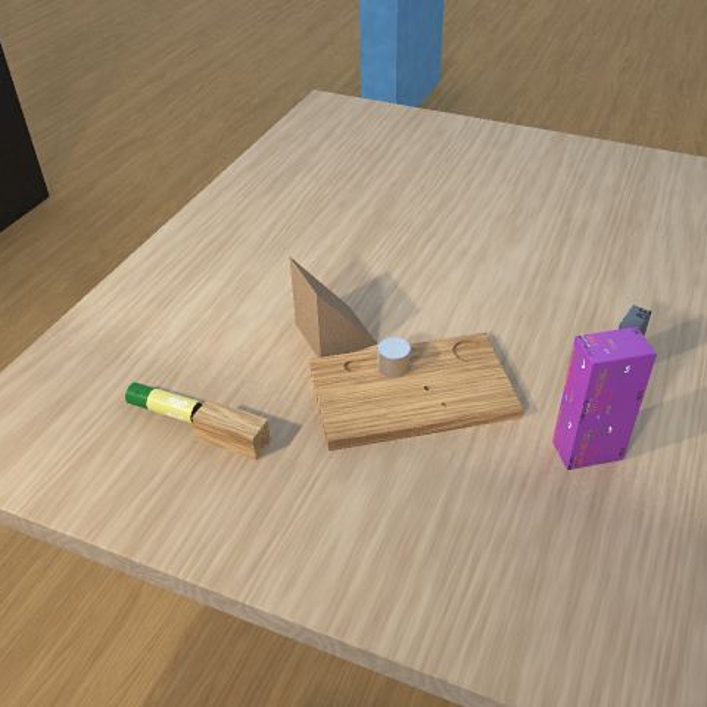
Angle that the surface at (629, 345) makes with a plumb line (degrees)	90
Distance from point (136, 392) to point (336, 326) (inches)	7.7
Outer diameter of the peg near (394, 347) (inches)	1.2
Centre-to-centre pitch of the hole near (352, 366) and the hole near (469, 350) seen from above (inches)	4.6
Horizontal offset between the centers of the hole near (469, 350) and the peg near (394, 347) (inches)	3.1
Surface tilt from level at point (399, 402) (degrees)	0
